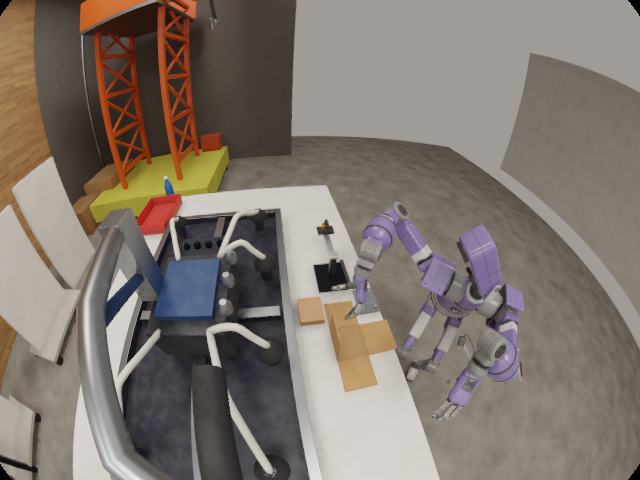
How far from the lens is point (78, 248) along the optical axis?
6.102 ft

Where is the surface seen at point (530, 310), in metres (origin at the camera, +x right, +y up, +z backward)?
(2.507, -0.840, -1.920)

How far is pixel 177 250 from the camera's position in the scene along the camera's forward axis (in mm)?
949

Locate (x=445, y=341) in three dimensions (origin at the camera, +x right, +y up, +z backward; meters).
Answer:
(0.729, -0.590, -1.147)

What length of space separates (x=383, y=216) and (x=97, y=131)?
5.527m

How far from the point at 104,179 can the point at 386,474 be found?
4.637m

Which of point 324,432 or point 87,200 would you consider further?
point 87,200

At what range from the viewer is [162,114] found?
348.3 cm

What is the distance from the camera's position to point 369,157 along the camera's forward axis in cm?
492.3

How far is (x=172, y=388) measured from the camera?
68.3 centimetres

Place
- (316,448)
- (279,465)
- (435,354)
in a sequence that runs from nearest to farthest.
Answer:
1. (279,465)
2. (316,448)
3. (435,354)

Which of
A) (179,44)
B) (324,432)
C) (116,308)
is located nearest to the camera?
(116,308)

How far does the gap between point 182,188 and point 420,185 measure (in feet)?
12.900

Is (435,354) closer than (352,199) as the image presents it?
Yes

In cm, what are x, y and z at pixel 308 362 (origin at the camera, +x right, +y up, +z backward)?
(-4.7, -50.4, -87.9)

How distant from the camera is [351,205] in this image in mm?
3294

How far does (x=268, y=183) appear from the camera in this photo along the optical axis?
12.071 ft

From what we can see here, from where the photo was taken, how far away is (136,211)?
2608 millimetres

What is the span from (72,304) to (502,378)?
3330 millimetres

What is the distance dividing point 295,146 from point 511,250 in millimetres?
4861

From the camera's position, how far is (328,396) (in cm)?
77.0

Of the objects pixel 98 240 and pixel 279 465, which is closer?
pixel 279 465

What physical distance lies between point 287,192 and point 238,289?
3.510 ft
